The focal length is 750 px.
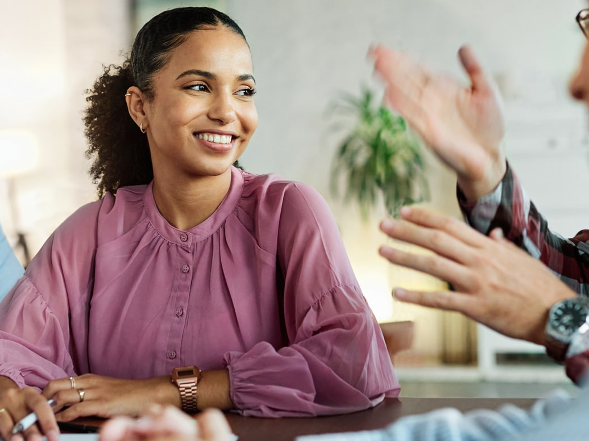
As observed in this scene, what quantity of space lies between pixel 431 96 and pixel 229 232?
578 millimetres

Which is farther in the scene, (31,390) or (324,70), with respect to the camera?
(324,70)

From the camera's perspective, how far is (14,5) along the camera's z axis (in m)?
4.02

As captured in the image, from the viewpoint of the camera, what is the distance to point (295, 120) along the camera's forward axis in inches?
205

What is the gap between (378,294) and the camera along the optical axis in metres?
4.96

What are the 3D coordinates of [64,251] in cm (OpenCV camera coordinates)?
(-45, 6, 145)

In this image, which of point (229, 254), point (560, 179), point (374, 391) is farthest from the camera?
point (560, 179)

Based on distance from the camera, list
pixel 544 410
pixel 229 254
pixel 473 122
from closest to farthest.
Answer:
pixel 544 410 < pixel 473 122 < pixel 229 254

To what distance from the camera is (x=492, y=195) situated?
3.44 ft

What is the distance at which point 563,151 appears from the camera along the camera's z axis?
15.0 ft

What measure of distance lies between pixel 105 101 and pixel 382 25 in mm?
3631

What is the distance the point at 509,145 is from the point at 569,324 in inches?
154

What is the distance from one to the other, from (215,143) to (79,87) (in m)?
3.67

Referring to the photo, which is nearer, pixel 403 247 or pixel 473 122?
pixel 473 122

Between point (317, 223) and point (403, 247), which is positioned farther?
point (403, 247)

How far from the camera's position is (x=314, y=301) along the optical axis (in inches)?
51.3

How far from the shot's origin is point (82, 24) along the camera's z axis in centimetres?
482

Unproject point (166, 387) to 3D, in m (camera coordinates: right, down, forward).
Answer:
(-0.20, 0.27, 1.20)

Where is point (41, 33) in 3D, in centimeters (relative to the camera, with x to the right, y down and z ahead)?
(-150, -111, 438)

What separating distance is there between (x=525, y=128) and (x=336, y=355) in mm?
3682

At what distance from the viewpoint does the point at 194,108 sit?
1483 millimetres

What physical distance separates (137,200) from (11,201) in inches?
110

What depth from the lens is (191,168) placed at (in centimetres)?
148
